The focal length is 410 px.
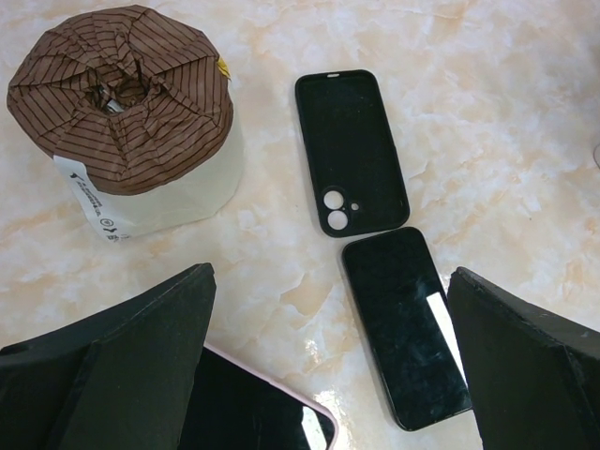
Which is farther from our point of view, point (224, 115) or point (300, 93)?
point (300, 93)

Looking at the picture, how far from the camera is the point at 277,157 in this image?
35.3 cm

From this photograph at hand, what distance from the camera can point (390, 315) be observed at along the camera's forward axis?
1.024ft

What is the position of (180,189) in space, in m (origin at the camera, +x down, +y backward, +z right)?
(-0.022, -0.255, -0.073)

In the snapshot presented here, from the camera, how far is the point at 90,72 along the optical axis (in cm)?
24.1

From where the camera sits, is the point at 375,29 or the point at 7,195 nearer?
the point at 7,195

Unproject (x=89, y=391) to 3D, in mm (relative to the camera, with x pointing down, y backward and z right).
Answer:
(31, -77, -39)

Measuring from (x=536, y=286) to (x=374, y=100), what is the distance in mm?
215

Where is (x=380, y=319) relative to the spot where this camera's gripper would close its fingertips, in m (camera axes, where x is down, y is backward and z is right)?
(0.054, -0.162, 0.052)

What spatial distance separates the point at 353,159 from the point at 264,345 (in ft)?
0.558

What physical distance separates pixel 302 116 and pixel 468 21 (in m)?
0.209

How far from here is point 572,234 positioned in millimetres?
341

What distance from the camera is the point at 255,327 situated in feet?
1.032

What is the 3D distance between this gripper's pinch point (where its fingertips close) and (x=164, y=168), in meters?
0.129

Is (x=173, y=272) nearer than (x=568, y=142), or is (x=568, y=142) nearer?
(x=173, y=272)

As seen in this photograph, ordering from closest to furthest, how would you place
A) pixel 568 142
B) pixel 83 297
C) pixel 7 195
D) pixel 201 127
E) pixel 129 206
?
pixel 201 127, pixel 129 206, pixel 83 297, pixel 7 195, pixel 568 142

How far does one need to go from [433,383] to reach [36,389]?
0.289 metres

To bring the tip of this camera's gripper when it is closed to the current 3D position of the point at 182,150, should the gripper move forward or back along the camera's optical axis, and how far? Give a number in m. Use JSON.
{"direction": "forward", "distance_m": 0.083}

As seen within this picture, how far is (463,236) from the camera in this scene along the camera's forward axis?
13.31 inches

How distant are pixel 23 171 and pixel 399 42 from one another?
35.3 cm

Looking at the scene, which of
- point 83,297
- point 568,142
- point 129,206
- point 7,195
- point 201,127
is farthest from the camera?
point 568,142

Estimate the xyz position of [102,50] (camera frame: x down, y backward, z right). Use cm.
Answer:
(-10.0, -23.7, -11.2)

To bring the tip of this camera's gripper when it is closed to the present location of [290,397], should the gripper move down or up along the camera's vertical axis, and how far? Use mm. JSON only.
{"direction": "down", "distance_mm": 105}

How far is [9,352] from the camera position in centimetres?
7.8

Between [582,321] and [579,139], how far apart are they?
172 mm

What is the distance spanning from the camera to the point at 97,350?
79mm

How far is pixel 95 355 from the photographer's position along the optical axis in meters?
0.078
